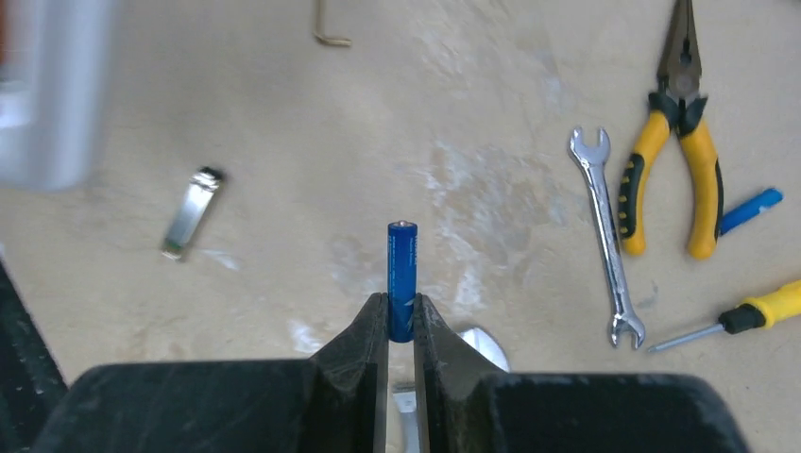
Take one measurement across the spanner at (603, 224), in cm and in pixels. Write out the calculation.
Actual size ≈ 11.3 cm
Opposite edges: (589, 146), (624, 331)
Size in the image = √((624 − 589)² + (331 − 146)²) = 188 px
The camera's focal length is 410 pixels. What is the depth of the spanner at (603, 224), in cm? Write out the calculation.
Depth = focal length × actual size ÷ size in the image = 410 × 11.3 ÷ 188 = 24.6 cm
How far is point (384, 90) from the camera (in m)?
0.250
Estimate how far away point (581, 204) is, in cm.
24.8
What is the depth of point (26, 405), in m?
0.248
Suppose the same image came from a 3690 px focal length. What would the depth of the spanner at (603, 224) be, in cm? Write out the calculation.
Depth = focal length × actual size ÷ size in the image = 3690 × 11.3 ÷ 188 = 221.8 cm
